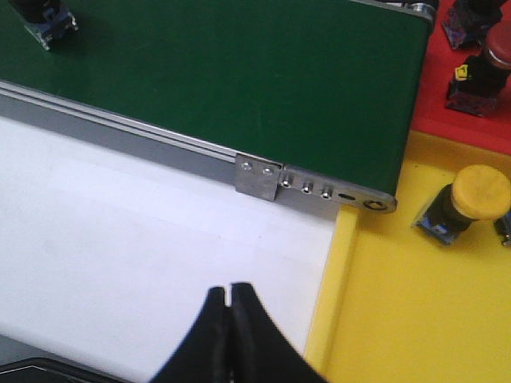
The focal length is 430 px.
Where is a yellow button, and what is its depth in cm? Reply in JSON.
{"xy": [480, 187], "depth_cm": 28.3}
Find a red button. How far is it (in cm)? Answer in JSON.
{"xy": [498, 39], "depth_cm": 32.0}
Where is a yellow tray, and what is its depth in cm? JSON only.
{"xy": [410, 336], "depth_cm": 32.3}
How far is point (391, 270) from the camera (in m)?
0.341
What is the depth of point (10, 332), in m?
0.333
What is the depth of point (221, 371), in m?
0.076
